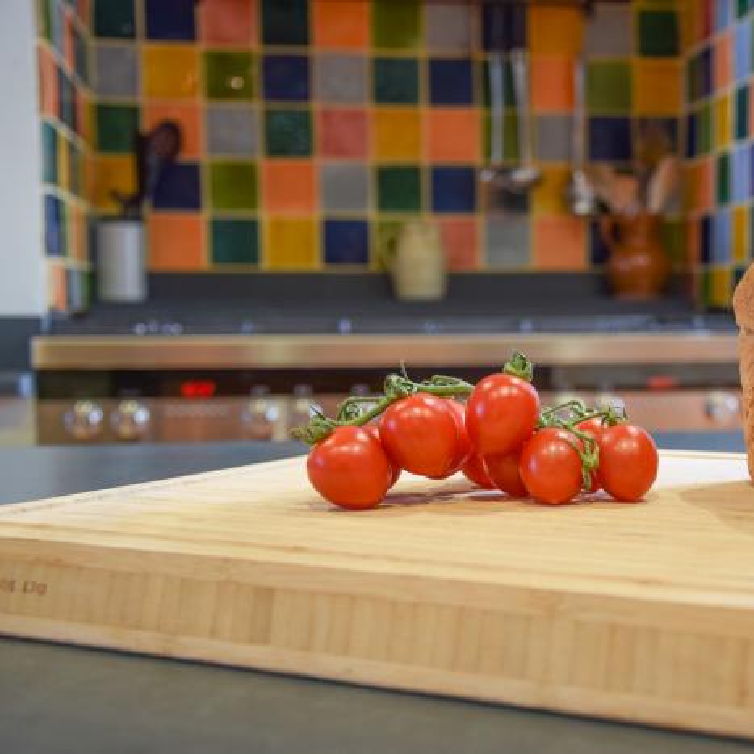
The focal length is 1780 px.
in the picture how much farther away pixel (x=551, y=441) is than pixel (x=276, y=590)
Use m. Tell me briefly.
Just about 0.093 m.
in the picture how much farther away the bunch of tomatoes on the vine at (x=475, y=443) is than pixel (x=368, y=615)
Use m. Tell me briefly.
Just about 0.116 m.
how far away is the cherry tomato at (x=349, y=469) from the camera in this shot
Use m. Tell me briefly.
0.657 m, roughly.
